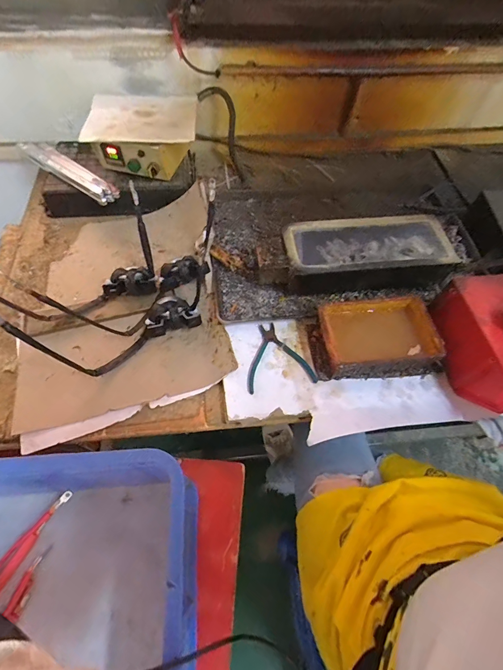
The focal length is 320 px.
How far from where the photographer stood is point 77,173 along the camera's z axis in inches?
30.80

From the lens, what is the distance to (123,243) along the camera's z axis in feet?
2.597

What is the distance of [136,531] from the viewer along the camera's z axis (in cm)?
53.4

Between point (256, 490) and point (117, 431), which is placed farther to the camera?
point (256, 490)

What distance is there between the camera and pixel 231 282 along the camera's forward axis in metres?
0.713

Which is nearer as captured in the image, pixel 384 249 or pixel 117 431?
pixel 117 431

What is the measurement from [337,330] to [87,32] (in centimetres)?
94.0

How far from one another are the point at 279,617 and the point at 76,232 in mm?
1240

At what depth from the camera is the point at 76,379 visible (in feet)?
2.040

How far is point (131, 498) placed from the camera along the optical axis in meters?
0.547

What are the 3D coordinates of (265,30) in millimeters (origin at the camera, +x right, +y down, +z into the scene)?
(32, -725, 770)

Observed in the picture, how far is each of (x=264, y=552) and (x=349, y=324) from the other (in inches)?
35.27

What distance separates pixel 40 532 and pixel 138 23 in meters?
1.103

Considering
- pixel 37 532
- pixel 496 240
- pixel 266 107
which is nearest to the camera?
pixel 37 532

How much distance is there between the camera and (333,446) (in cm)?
63.6

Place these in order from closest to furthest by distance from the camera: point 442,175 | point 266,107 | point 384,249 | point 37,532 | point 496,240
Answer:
point 37,532 < point 384,249 < point 496,240 < point 266,107 < point 442,175

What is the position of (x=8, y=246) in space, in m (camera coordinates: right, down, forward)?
(-0.565, -0.207, 0.754)

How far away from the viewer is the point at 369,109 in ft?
3.551

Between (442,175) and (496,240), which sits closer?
(496,240)

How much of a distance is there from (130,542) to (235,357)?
1.137ft

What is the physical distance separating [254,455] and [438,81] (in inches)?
53.89

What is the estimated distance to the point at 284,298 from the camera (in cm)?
69.8

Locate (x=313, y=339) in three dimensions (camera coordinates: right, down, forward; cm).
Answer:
(12.4, 0.9, 64.3)
